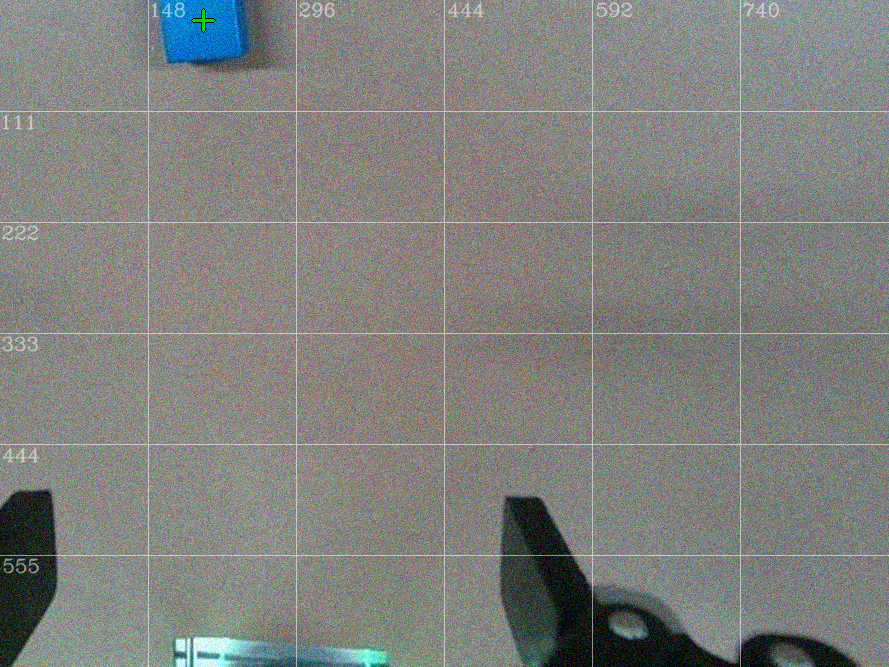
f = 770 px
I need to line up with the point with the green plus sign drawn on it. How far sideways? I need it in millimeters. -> Left 71 mm.
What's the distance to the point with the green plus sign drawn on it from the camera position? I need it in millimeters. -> ~485 mm.
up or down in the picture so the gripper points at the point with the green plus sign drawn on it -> Up.
